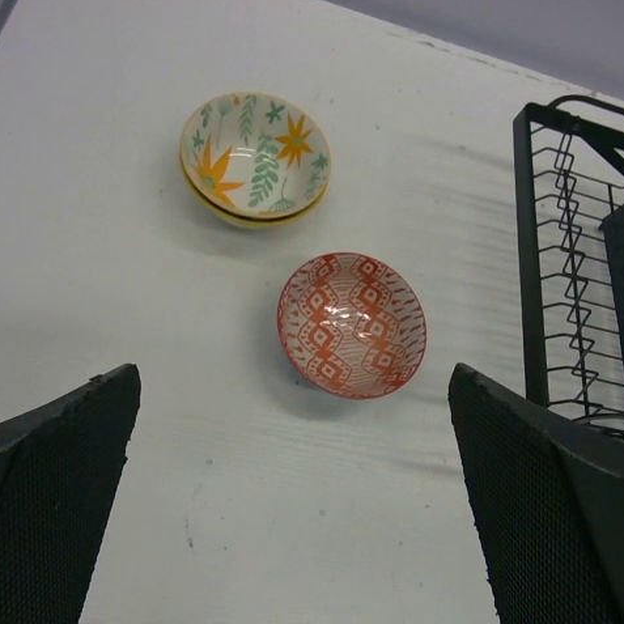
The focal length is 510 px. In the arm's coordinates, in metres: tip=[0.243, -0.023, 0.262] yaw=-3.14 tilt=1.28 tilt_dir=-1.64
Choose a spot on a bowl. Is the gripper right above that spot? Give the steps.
Bowl: pixel (254, 153)
Going straight down, the gripper lands at: (220, 488)
Offset right in the picture ≈ 0.005 m
Offset up in the picture ≈ 0.282 m
Picture right, in the arm's axes = (cos(yaw), sin(yaw)) = (cos(-3.14), sin(-3.14)) = (-1.000, -0.002)
Picture up, in the arm's axes = (-sin(yaw), cos(yaw)) = (0.002, -1.000)
Move = offset right × picture right + offset up × picture up = 0.005 × (-1.000, -0.002) + 0.282 × (0.002, -1.000) = (-0.004, -0.282) m
Goal = tip + move = (0.243, -0.023) + (-0.004, -0.282) = (0.239, -0.305) m
Length of the move = √((-0.004)² + (-0.282)²) = 0.282 m
Lined up (within 0.02 m)? 0.282 ≥ 0.02, so no
